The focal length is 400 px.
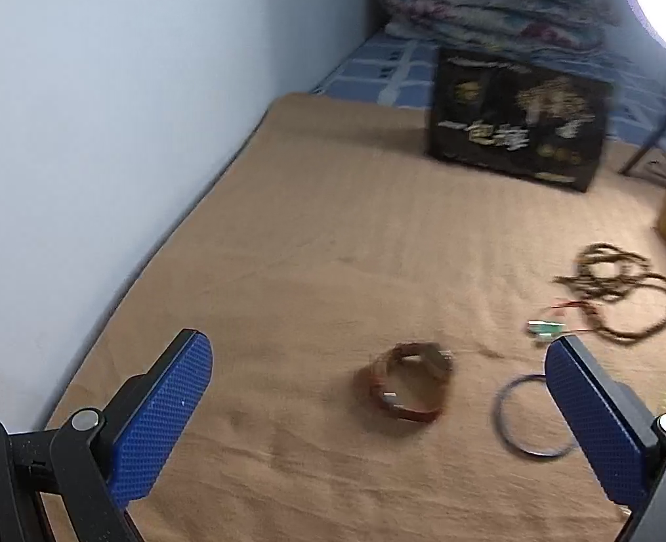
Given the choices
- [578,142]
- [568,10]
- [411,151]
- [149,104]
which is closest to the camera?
[149,104]

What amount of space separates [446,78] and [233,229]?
0.31 metres

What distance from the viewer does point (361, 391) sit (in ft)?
0.93

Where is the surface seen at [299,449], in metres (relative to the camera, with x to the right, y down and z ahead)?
(-0.024, 0.120, 0.254)

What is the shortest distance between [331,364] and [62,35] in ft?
1.08

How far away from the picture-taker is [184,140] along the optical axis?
418 millimetres

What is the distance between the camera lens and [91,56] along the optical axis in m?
0.26

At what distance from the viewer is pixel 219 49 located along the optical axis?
0.43 meters

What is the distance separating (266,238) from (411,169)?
0.21 metres

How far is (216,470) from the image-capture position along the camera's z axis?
24.2cm

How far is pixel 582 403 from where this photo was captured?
8.0cm

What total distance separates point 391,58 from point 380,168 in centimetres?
59.8

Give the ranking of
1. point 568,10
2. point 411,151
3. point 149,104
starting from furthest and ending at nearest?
point 568,10 → point 411,151 → point 149,104

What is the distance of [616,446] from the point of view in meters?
0.06

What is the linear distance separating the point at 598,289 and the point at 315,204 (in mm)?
308

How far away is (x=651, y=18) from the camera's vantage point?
0.29 m

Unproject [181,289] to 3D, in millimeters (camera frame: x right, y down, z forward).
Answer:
(-138, 19, 351)

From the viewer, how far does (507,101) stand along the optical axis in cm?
43.1

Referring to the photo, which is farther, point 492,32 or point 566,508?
point 492,32

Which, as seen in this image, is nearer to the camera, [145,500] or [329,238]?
[145,500]

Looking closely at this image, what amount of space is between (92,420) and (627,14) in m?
1.89

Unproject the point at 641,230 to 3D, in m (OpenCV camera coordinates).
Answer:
(0.374, -0.038, 0.387)

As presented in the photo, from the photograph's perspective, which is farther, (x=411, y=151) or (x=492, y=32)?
(x=492, y=32)
